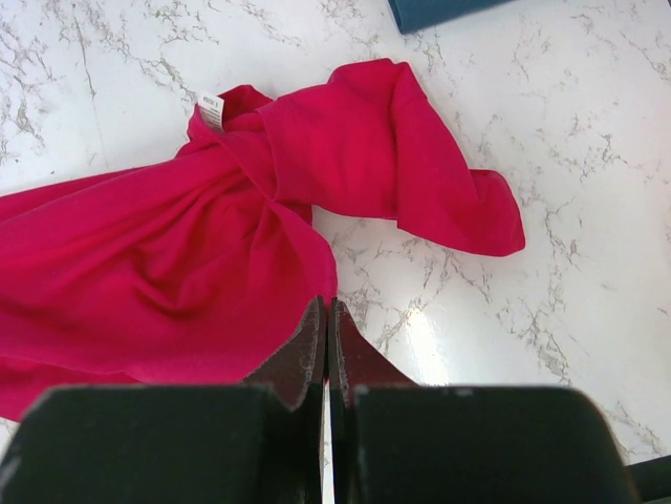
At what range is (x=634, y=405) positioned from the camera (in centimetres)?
31.7

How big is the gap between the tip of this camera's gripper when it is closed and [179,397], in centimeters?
11.6

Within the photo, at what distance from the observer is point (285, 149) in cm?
29.6

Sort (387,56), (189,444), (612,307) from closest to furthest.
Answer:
1. (189,444)
2. (612,307)
3. (387,56)

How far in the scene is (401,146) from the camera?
0.997 ft

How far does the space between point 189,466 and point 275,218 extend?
29.9 centimetres

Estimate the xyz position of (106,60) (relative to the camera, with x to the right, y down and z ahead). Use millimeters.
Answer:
(-216, -183, 386)

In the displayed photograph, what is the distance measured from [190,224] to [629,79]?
0.387 m

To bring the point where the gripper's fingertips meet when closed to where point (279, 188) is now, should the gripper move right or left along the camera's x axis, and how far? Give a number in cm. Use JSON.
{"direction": "left", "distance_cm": 3.8}

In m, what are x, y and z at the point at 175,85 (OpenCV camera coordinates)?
(-0.146, -0.155, 0.377)

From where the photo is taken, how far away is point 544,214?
1.108 ft

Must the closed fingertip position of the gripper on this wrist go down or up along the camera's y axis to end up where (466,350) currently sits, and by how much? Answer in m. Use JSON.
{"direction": "down", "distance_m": 0.058}

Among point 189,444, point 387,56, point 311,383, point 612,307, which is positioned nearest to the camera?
point 189,444

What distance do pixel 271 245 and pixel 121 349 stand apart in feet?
0.472

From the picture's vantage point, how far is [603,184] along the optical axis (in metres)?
0.337

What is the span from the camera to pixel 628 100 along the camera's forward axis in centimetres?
34.2

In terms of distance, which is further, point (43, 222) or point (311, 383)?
point (43, 222)

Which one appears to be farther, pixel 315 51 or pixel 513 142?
pixel 315 51

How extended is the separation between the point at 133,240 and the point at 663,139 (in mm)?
445

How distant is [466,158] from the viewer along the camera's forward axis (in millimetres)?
348

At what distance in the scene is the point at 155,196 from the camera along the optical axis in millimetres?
323

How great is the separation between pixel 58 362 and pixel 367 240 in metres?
0.273

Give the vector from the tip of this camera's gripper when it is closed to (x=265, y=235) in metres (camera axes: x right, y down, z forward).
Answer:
(-0.051, -0.034, 0.174)

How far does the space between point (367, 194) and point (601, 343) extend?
0.725ft

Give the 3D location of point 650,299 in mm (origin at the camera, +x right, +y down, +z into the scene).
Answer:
(253, 37, 324)

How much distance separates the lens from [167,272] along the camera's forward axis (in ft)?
1.083

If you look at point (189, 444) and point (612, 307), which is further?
point (612, 307)
